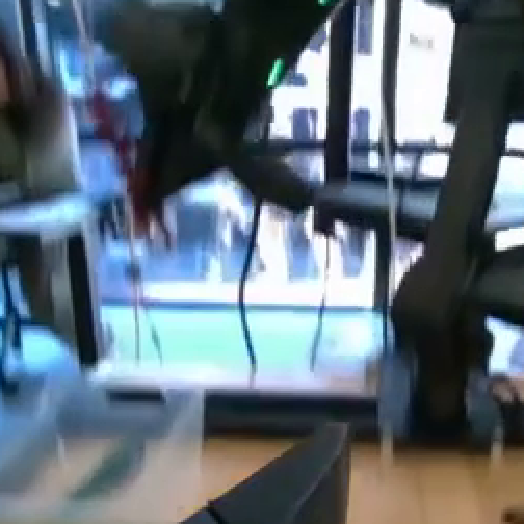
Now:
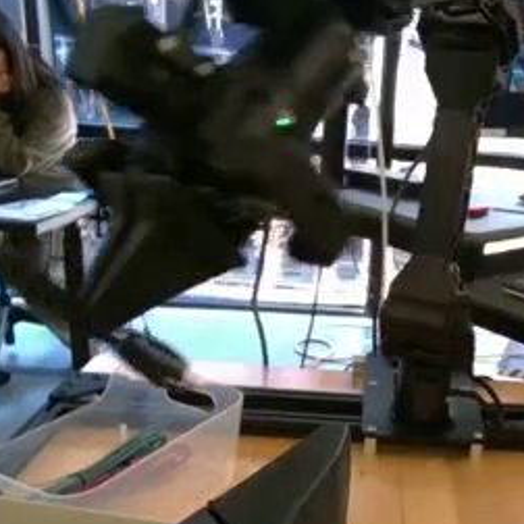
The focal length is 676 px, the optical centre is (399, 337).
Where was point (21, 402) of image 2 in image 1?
[32, 411]
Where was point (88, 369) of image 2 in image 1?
[92, 375]
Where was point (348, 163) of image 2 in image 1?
[352, 160]
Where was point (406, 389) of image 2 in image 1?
[422, 388]
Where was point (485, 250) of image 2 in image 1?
[496, 241]
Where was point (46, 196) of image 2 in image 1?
[49, 204]
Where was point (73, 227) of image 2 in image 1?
[77, 230]
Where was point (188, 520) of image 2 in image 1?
on the gripper
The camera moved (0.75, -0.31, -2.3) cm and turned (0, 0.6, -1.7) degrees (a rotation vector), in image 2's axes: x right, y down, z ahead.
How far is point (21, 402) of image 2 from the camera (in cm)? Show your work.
In image 1: (32, 411)
Lens distortion: small
Corrected for the turn = (32, 411) rotated by (0, -0.6, 1.7) degrees = (21, 400)
Shift in y = 400 − 402 = -2 px, too small to triangulate
Estimated depth ≈ 238.9 cm
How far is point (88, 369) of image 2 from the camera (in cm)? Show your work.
In image 1: (92, 375)
Lens distortion: small
Corrected for the turn = (92, 375) rotated by (0, -0.6, 1.7) degrees = (82, 366)
Shift in x = 82 − 88 = -6 px, too small to triangulate
Estimated depth ≈ 76.4 cm
